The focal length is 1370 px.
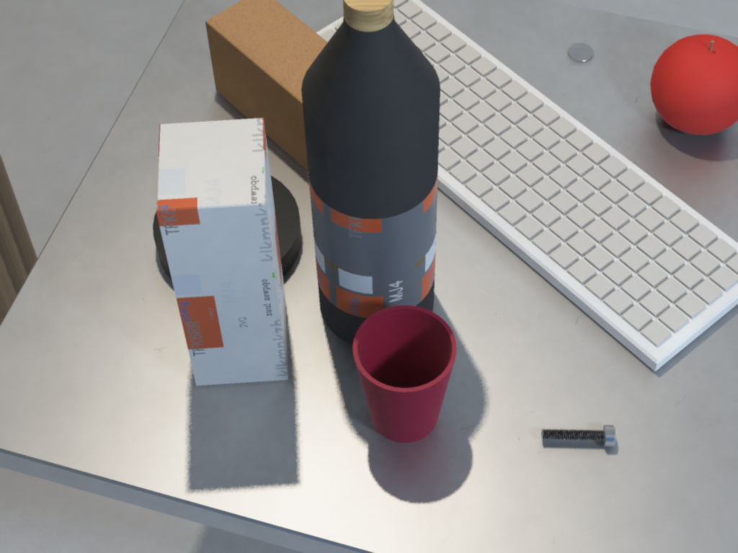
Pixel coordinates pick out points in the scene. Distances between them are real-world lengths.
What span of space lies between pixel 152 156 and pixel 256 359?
24.7cm

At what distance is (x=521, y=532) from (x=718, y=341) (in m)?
0.22

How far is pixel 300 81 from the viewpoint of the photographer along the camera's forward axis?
1.08 metres

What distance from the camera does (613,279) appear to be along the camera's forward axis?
1042 mm

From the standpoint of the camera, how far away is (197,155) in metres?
0.87

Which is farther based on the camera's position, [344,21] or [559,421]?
[559,421]

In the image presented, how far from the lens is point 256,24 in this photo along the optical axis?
3.683 feet

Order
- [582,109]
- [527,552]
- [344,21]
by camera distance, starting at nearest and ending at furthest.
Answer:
[344,21]
[527,552]
[582,109]

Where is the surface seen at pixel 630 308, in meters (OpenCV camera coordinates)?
(0.196, 0.024, 1.029)

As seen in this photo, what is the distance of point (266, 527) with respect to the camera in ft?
3.11

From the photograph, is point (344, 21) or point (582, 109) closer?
point (344, 21)

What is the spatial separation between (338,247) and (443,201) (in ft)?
0.64

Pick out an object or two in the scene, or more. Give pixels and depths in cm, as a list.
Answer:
- cup (404, 362): 98.7 cm
- bottle (372, 168): 86.3 cm

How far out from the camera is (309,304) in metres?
1.05

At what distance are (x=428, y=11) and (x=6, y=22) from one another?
1344 millimetres

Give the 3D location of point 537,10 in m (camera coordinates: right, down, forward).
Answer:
(0.152, -0.241, 1.243)

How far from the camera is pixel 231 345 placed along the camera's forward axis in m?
0.97

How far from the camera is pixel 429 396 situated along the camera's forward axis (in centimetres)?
92.1
